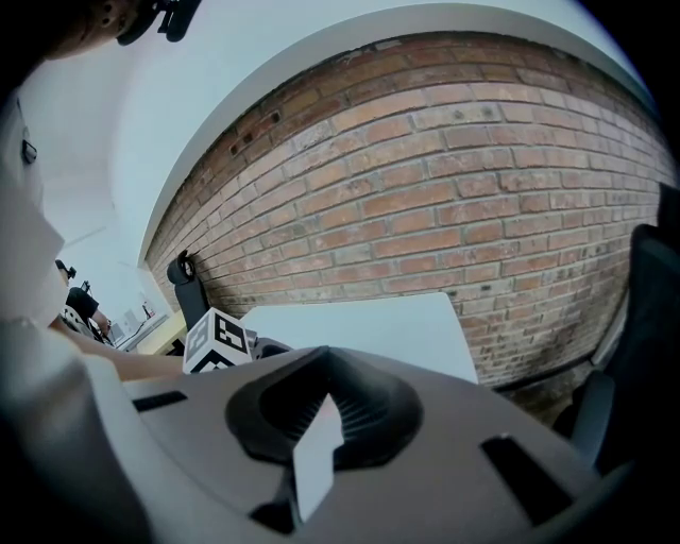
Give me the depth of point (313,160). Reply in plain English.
Maybe 369 mm.
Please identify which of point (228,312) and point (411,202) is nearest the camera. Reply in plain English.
Point (411,202) is nearer.
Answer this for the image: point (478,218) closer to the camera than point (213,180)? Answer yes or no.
Yes.
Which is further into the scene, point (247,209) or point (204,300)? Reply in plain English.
Point (204,300) is the more distant one.
